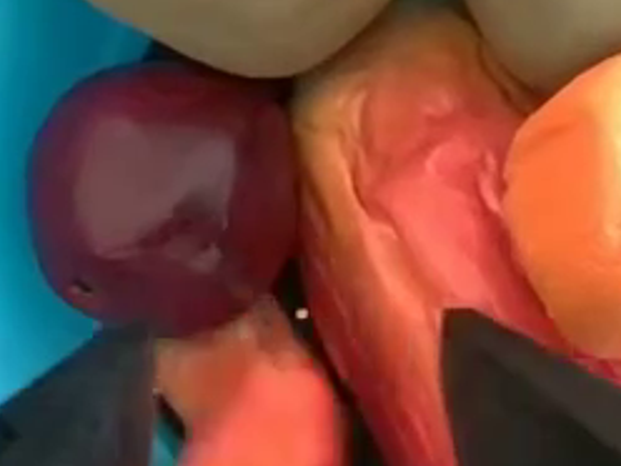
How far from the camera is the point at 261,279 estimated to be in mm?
132

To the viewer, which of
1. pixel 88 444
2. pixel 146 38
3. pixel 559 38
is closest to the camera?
pixel 88 444

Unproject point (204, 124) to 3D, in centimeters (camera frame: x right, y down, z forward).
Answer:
(-1.7, -1.7, 12.4)

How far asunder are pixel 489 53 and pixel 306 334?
5.6 centimetres

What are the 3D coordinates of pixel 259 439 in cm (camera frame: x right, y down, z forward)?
(-0.8, 3.2, 12.9)

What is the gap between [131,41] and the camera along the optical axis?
0.437 ft

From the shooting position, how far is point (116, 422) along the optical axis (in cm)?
8.0

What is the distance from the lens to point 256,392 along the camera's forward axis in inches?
5.16

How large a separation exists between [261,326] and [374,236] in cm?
2.5

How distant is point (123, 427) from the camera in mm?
84

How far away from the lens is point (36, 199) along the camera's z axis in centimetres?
12.5

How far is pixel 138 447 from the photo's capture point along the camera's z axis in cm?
9.2

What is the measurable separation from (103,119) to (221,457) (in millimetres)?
56

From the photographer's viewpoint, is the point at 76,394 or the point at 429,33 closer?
the point at 76,394

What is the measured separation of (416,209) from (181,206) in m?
0.036

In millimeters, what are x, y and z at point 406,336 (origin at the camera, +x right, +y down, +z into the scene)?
(14, 16, 127)

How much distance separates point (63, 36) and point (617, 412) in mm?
97

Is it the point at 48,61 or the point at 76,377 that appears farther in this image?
the point at 48,61

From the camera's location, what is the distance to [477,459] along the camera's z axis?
96 millimetres

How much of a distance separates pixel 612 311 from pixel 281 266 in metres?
0.057

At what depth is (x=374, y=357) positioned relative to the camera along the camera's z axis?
0.132 meters

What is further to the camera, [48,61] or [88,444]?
[48,61]

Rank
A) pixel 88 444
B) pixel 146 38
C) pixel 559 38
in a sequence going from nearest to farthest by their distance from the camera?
pixel 88 444 < pixel 559 38 < pixel 146 38
